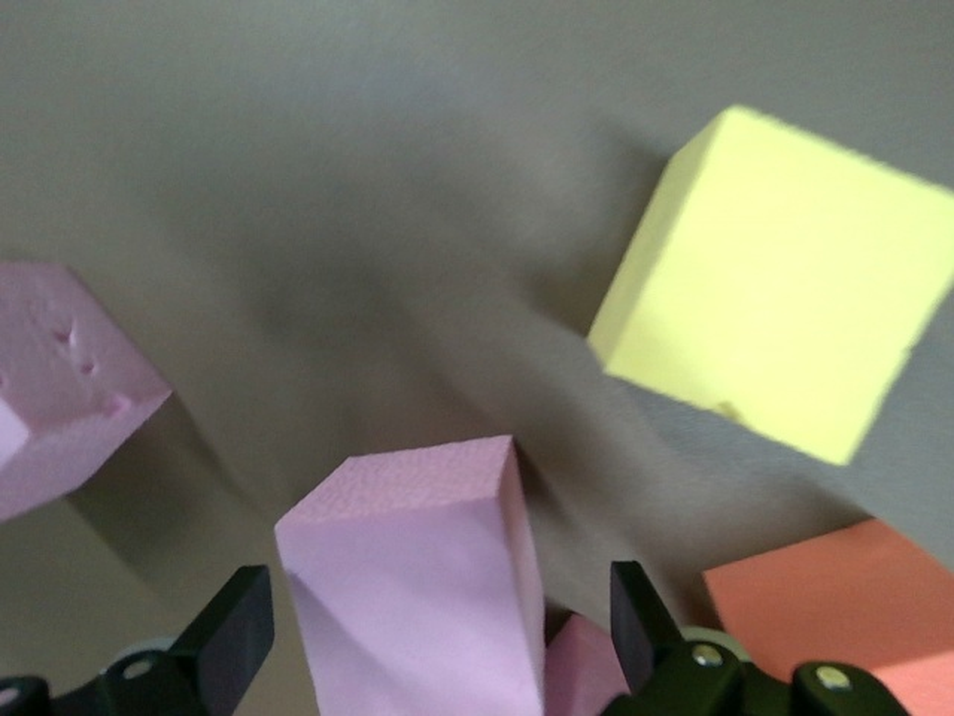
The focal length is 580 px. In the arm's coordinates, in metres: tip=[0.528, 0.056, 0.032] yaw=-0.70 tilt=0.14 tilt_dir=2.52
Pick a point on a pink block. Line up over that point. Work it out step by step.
Pink block: pixel (427, 573)
Going straight down, the gripper lands at: (442, 570)
Gap right in the picture ≈ 0.001 m
Gap up in the picture ≈ 0.013 m
Picture right, in the arm's axes = (cos(yaw), sin(yaw)) = (cos(-0.70), sin(-0.70)) = (0.765, -0.644)
Picture up, in the arm's axes = (-sin(yaw), cos(yaw)) = (0.644, 0.765)
Move = gap right × picture right + gap up × picture up = 0.001 × (0.765, -0.644) + 0.013 × (0.644, 0.765) = (0.009, 0.009) m
Target = tip + move = (0.528, 0.056) + (0.009, 0.009) = (0.537, 0.065) m
Distance to move = √(0.009² + 0.009²) = 0.013 m
Lined up before moving (within 0.02 m)? 0.013 < 0.02, so yes
